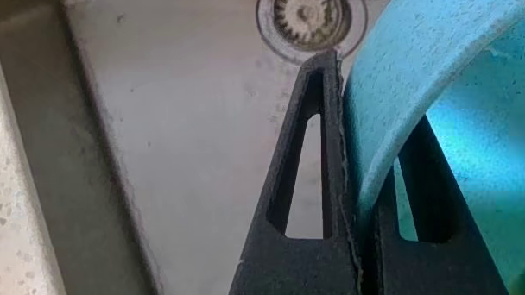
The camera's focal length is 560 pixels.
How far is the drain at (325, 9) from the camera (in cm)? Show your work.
True size ≈ 12.1 cm
Endpoints: (257, 21), (364, 3)
Size in pixels = √((364 - 257)² + (21 - 3)²) = 109 px
Distance = focal length · true size / size in pixels = 560 · 12.1 / 109 = 62.2 cm
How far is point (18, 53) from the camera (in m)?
0.377
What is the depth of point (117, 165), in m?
0.531
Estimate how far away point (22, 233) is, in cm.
29.5
